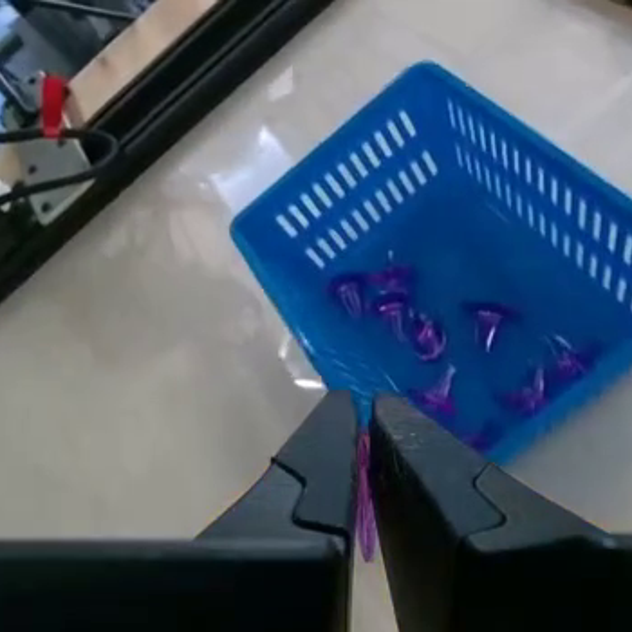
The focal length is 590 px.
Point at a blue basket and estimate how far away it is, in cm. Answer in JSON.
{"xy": [436, 188], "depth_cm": 28.4}
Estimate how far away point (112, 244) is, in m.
0.40
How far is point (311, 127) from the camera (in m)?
0.35
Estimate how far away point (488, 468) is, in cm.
7.4
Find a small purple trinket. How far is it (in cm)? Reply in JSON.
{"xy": [347, 286], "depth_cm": 28.3}
